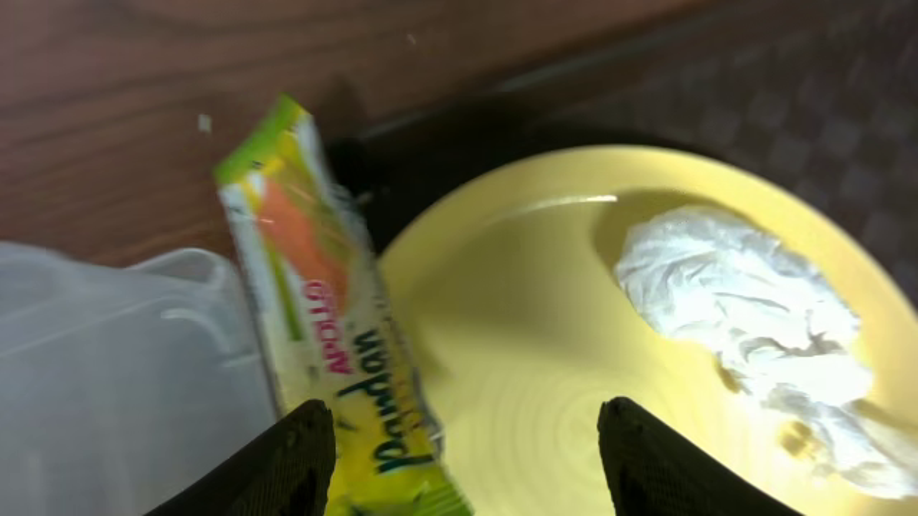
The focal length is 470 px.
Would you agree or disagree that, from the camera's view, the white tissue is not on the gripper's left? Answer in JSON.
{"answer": "agree"}

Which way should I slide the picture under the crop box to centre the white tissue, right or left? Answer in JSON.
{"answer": "left"}

